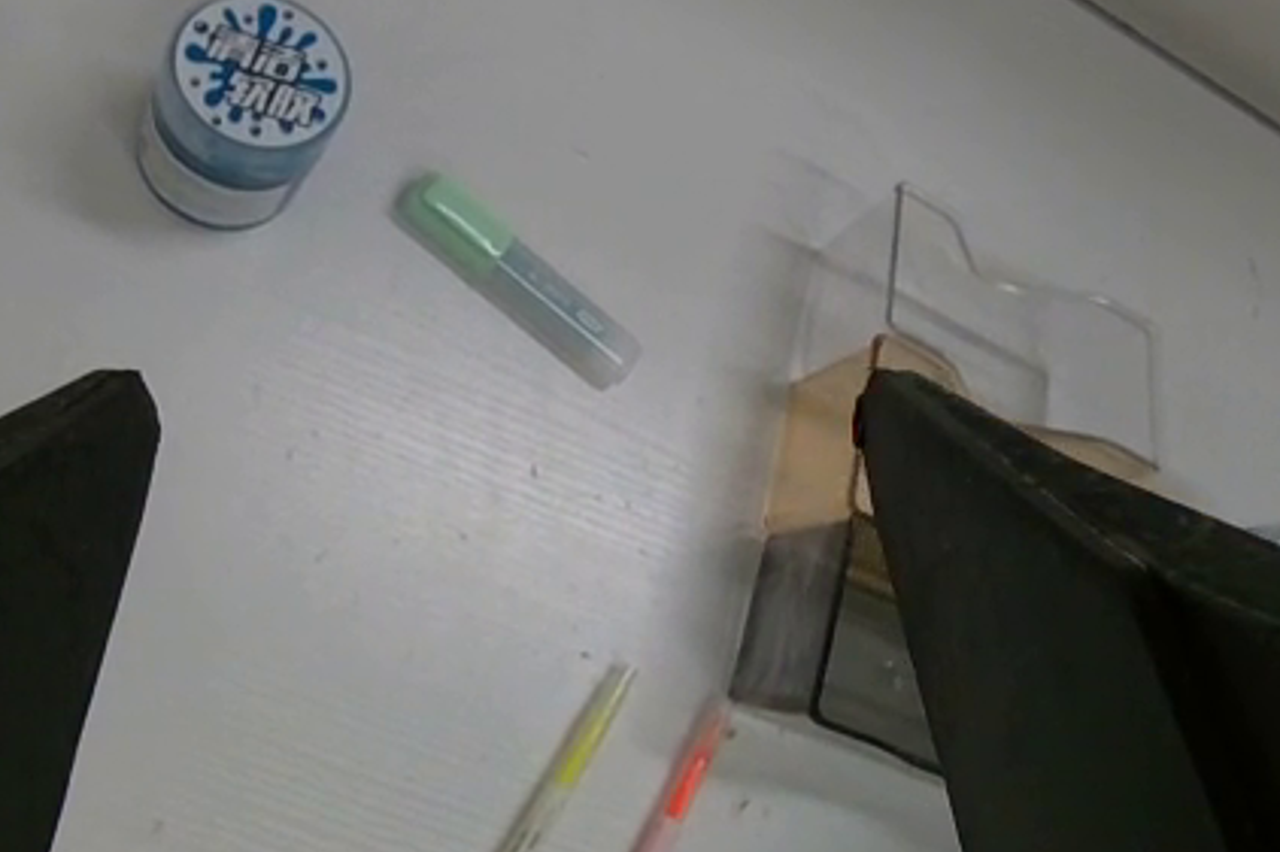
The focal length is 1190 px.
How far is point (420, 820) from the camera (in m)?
0.41
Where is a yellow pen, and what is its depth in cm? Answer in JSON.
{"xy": [538, 826], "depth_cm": 42.8}
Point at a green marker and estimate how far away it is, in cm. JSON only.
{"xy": [517, 280], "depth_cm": 48.9}
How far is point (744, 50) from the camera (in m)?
0.60
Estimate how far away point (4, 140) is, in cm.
42.9
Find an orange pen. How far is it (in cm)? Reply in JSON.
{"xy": [659, 841], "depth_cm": 44.3}
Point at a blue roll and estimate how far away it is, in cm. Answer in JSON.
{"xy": [244, 107], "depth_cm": 39.6}
